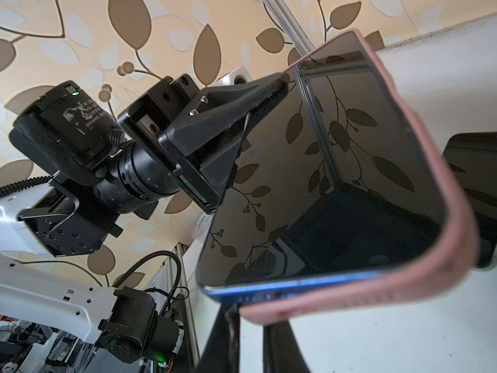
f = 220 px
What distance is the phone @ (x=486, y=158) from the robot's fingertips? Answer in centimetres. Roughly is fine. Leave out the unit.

30

